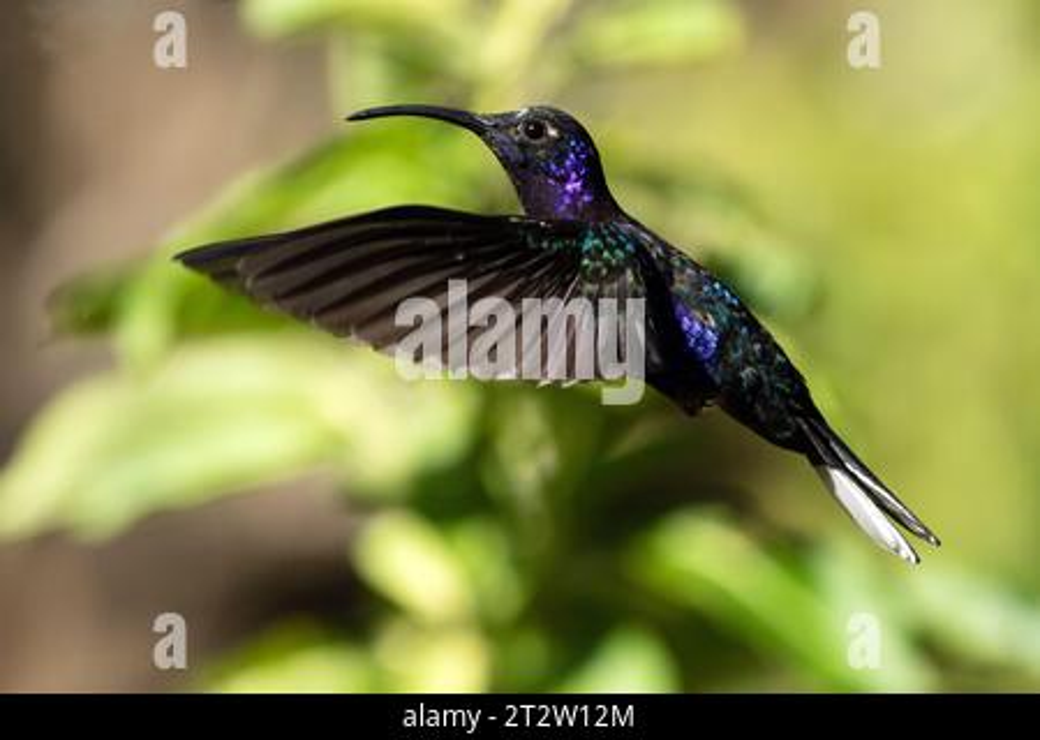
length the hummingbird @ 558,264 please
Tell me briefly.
Maybe 16.0 centimetres.

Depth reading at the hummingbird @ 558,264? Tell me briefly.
55.7 centimetres.

